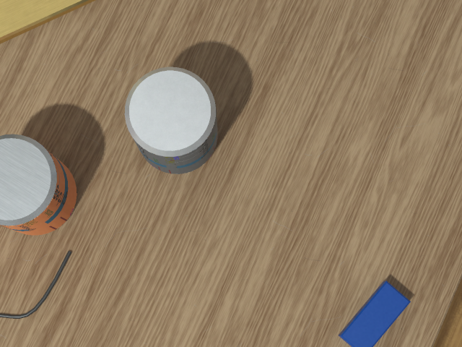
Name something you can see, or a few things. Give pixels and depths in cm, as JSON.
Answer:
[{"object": "block", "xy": [375, 316], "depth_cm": 84.7}]

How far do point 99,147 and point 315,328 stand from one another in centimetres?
25.5

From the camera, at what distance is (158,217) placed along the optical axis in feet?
2.883

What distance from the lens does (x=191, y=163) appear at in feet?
2.737

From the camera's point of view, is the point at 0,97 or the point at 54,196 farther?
the point at 0,97

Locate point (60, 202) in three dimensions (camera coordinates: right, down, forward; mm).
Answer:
(-143, 24, 809)

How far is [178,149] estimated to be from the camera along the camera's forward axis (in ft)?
2.546

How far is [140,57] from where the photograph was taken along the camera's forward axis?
899mm

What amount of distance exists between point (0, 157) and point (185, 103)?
154mm

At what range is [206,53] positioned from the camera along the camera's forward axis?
900mm

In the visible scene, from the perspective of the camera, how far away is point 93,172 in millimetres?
885

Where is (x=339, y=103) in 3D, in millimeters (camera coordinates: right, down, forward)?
(100, -65, 894)

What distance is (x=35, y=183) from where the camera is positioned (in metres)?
0.772

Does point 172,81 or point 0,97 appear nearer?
point 172,81

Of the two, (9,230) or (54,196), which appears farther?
(9,230)

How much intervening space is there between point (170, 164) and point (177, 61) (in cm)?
12.3

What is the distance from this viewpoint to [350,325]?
0.847m

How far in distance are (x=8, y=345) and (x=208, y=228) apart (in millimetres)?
206
